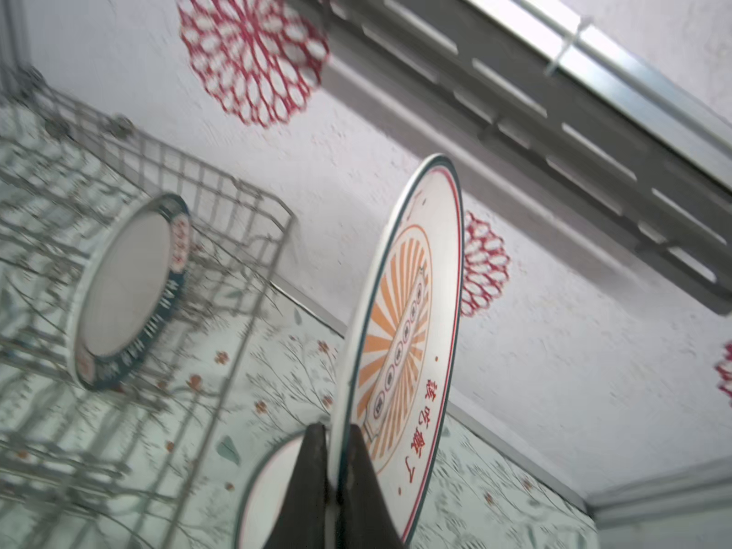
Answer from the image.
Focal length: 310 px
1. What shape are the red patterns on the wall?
Round, flower-like
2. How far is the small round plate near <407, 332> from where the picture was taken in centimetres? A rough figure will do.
17 centimeters
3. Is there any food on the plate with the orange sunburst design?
No, that plate has no food on it.
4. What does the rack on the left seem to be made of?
Metal wire
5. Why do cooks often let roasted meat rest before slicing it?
Resting helps the meat hold on to its juices when it is cut.
